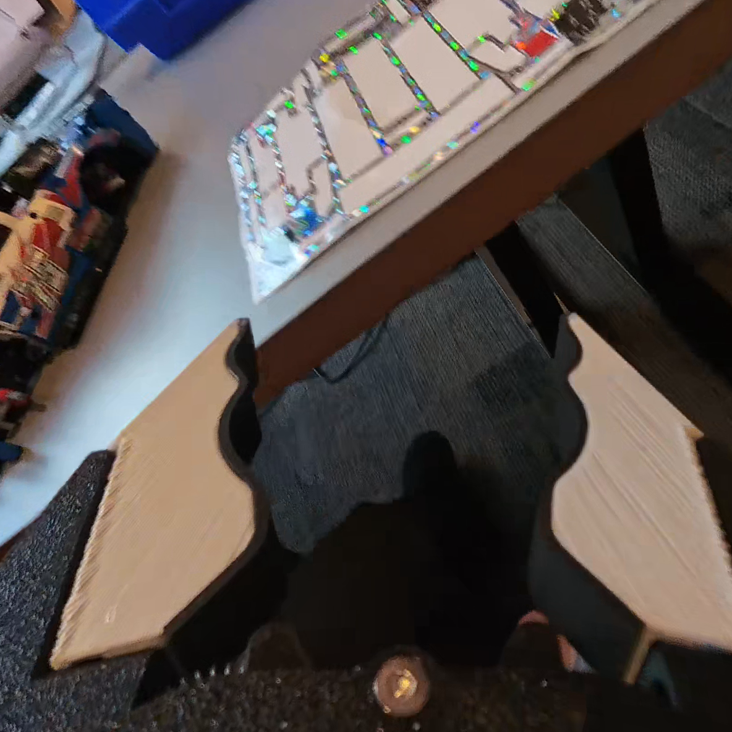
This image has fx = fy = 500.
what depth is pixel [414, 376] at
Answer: 1030 mm
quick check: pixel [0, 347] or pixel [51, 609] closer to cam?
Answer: pixel [51, 609]
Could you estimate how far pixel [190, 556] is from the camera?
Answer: 71 mm
